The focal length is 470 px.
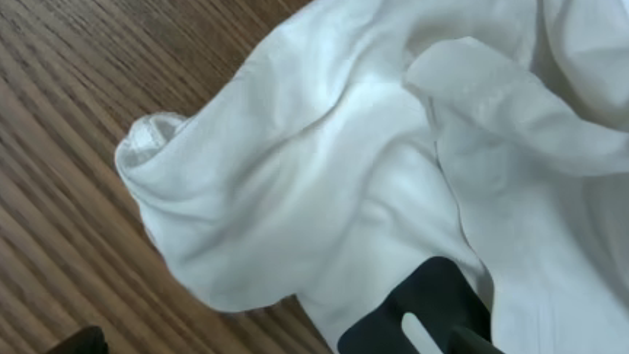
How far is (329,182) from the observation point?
14.0 centimetres

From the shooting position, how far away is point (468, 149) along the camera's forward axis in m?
0.15

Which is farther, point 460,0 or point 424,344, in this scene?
point 424,344

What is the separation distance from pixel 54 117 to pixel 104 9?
0.111 ft

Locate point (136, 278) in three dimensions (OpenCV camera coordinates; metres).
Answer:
(-0.055, 0.031, 0.141)

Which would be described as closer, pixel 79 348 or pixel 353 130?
pixel 79 348

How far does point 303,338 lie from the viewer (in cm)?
15.9

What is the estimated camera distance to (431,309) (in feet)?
0.54

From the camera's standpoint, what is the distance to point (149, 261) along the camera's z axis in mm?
142

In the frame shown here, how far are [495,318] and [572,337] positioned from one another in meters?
0.03

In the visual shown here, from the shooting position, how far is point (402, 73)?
137 mm

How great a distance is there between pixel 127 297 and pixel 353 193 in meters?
0.08

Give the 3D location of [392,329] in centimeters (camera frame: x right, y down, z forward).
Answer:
(2.6, 5.2, 16.1)

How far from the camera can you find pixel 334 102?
5.30 inches

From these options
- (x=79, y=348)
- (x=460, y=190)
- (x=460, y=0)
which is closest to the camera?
(x=79, y=348)

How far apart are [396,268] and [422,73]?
0.211 ft

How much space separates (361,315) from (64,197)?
0.330 ft

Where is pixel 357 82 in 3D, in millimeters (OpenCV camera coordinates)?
(12, -27, 135)

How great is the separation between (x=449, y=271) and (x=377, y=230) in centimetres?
3.0

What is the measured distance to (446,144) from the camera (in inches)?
5.83

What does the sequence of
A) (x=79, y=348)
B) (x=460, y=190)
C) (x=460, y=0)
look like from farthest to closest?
(x=460, y=190) → (x=460, y=0) → (x=79, y=348)

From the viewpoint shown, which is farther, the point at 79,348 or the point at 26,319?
the point at 26,319

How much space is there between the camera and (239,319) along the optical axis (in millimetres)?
152
